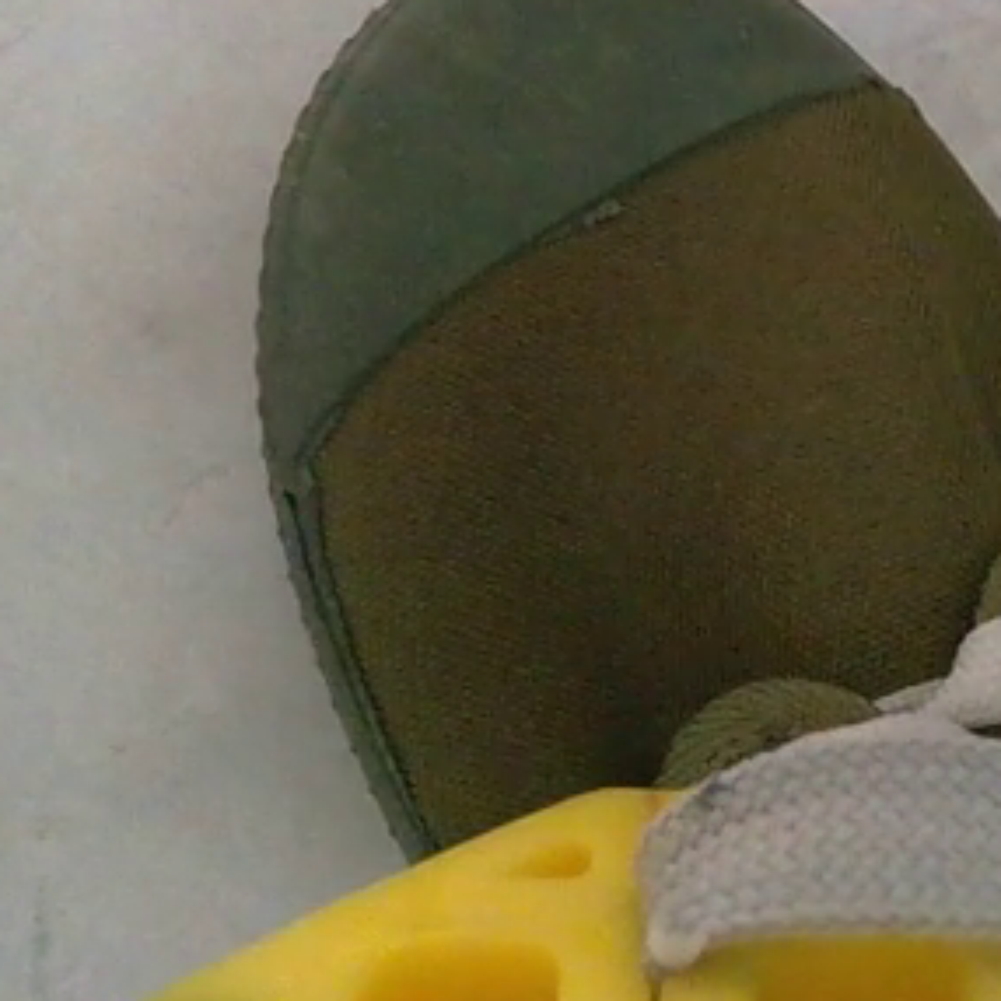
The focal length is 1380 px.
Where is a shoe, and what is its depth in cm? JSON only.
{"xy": [680, 400], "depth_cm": 14.7}
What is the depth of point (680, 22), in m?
0.164
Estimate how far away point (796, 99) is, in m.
0.164
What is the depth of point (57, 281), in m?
0.174
